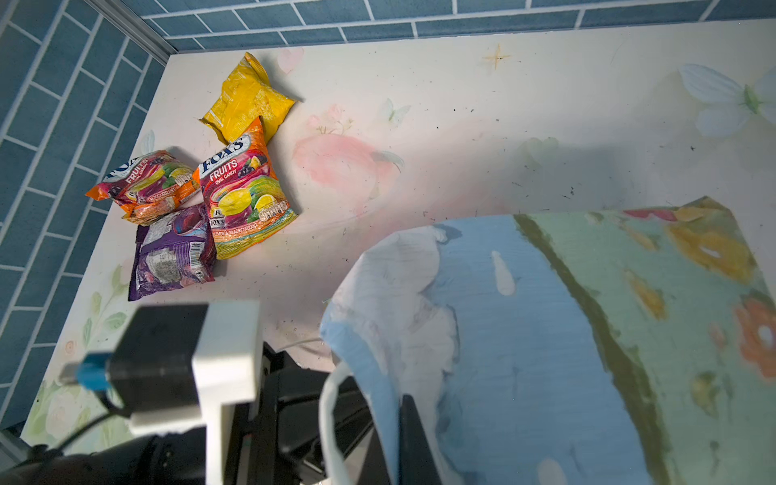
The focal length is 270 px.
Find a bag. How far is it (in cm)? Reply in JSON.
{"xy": [246, 203], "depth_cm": 36.8}
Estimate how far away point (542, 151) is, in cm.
31.7
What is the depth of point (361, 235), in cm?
35.6
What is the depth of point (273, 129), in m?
0.415
